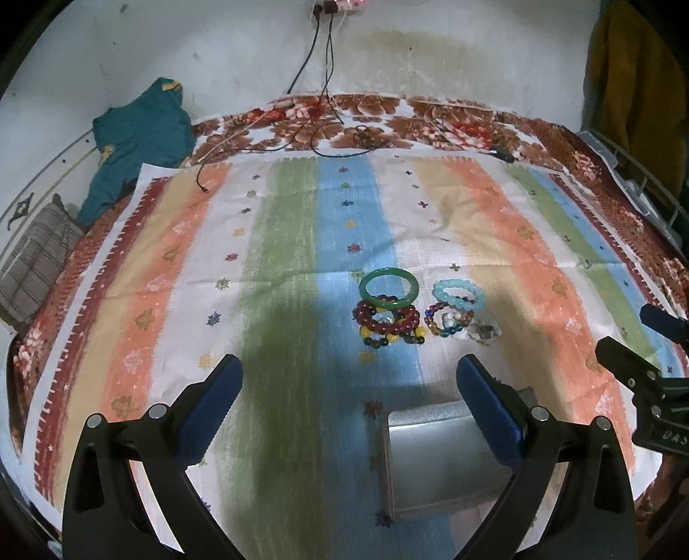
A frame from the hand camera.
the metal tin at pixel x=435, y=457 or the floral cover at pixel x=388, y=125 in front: The metal tin
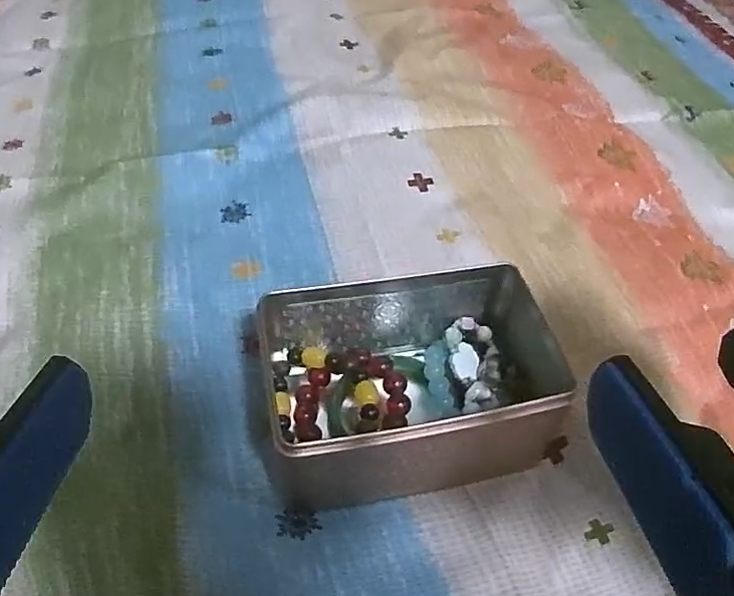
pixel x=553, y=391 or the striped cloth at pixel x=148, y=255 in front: Pixel x=553, y=391
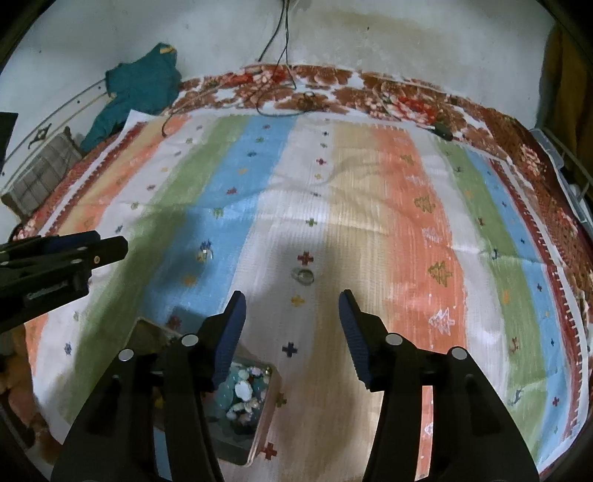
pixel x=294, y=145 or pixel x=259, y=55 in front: Pixel x=294, y=145
